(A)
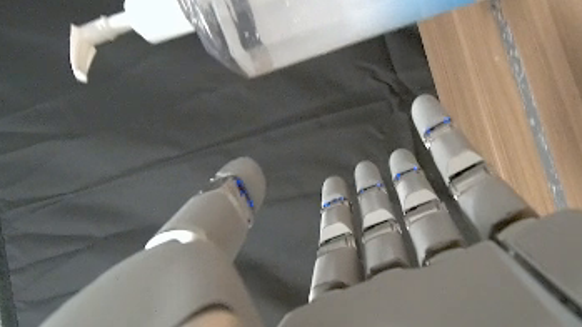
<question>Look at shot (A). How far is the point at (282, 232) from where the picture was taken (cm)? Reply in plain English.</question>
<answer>The depth is 60.8 cm.</answer>
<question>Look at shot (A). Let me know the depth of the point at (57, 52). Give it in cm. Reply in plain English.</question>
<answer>It's about 75.8 cm away.</answer>
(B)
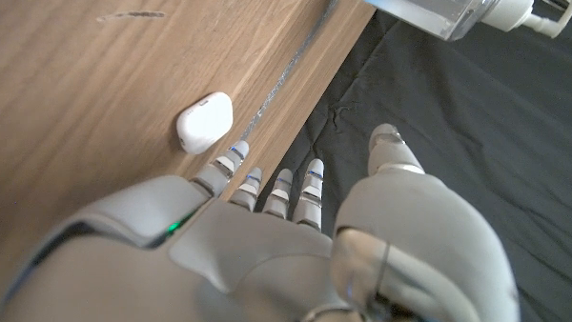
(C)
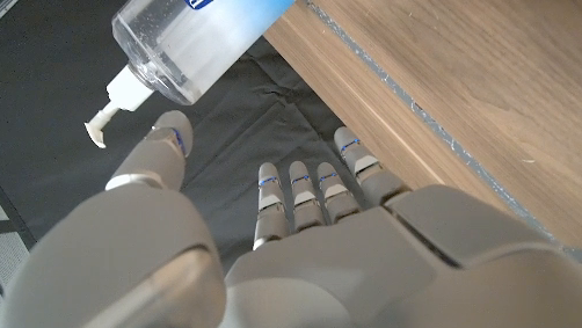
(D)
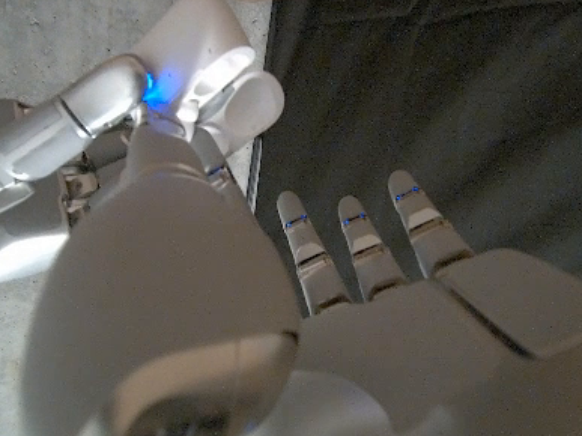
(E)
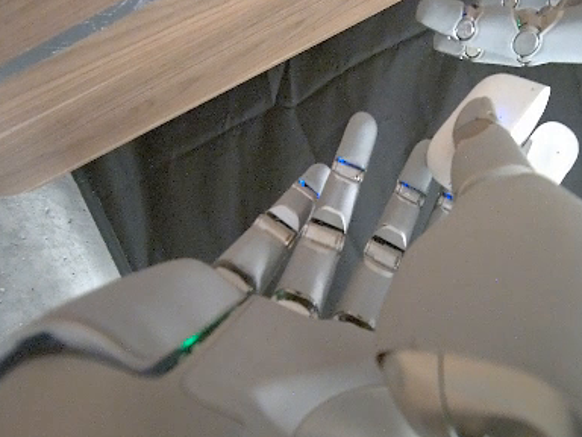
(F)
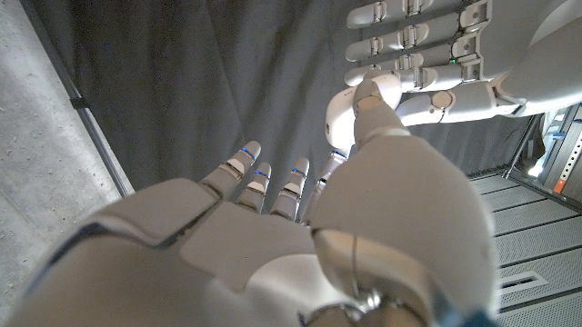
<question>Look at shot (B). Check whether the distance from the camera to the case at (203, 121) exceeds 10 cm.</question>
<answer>Yes.</answer>
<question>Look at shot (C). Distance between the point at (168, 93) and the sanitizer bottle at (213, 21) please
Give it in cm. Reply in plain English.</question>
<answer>Around 7.4 cm, point to point.</answer>
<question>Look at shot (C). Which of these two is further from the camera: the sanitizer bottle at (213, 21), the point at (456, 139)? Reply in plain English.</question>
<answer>It would be the point at (456, 139).</answer>
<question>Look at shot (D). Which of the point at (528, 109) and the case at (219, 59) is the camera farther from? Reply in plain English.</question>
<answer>That would be the point at (528, 109).</answer>
